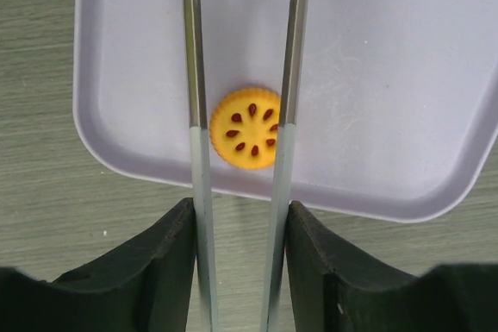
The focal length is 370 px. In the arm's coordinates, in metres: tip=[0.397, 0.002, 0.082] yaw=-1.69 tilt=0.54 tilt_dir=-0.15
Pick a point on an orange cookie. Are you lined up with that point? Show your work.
Orange cookie: pixel (245, 118)
Going straight down, the gripper lands at: (239, 159)
Gap right in the image ≈ 0.003 m
Gap up in the image ≈ 0.023 m
Image right, in the arm's axes = (cos(yaw), sin(yaw)) = (cos(-1.69), sin(-1.69)) = (-0.119, -0.993)
Image up, in the arm's axes = (-sin(yaw), cos(yaw)) = (0.993, -0.119)
Move = gap right × image right + gap up × image up = 0.003 × (-0.119, -0.993) + 0.023 × (0.993, -0.119) = (0.022, -0.006) m
Target = tip + move = (0.397, 0.002) + (0.022, -0.006) = (0.419, -0.004) m
Distance to move = √(0.022² + (-0.006)²) = 0.023 m
Lined up (within 0.02 m)? 0.023 ≥ 0.02, so no
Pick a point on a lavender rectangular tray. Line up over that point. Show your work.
Lavender rectangular tray: pixel (430, 19)
Going straight down, the gripper lands at: (239, 159)
Gap right in the image ≈ 0.097 m
Gap up in the image ≈ 0.072 m
Image right, in the arm's axes = (cos(yaw), sin(yaw)) = (cos(-1.69), sin(-1.69)) = (-0.119, -0.993)
Image up, in the arm's axes = (-sin(yaw), cos(yaw)) = (0.993, -0.119)
Move = gap right × image right + gap up × image up = 0.097 × (-0.119, -0.993) + 0.072 × (0.993, -0.119) = (0.060, -0.105) m
Target = tip + move = (0.397, 0.002) + (0.060, -0.105) = (0.457, -0.103) m
Distance to move = √(0.060² + (-0.105)²) = 0.121 m
Lined up already (within 0.02 m)? 0.121 ≥ 0.02, so no
